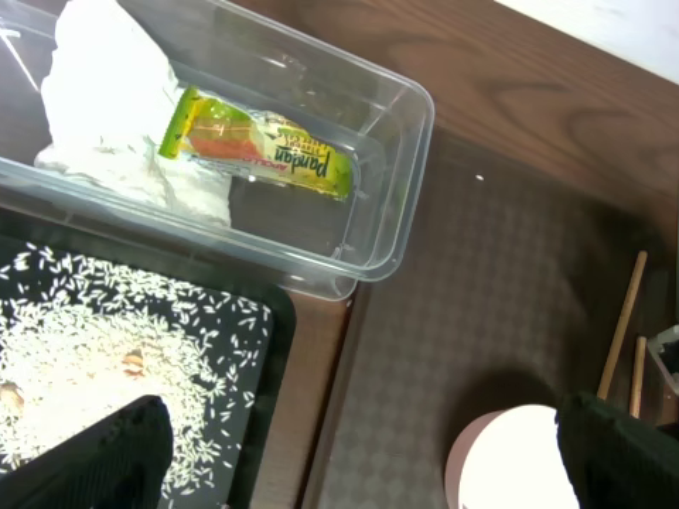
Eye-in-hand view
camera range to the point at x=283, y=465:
324 mm
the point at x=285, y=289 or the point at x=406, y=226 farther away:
The point at x=285, y=289
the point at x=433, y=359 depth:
366 mm
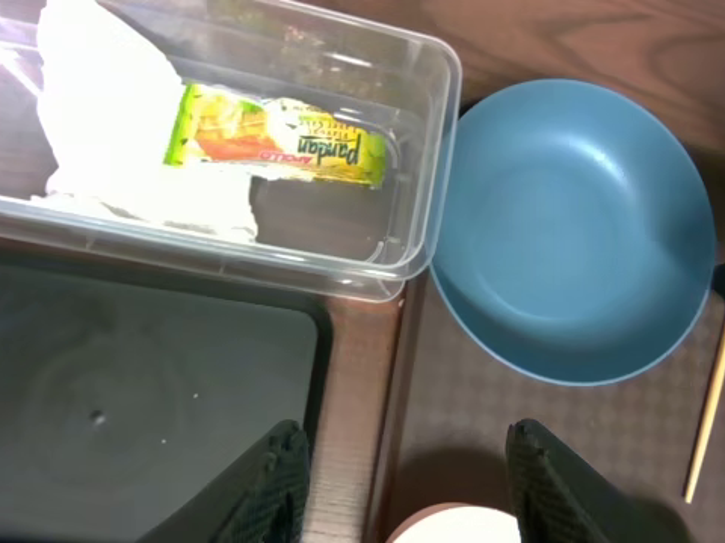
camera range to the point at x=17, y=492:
306 mm
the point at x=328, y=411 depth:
325 mm
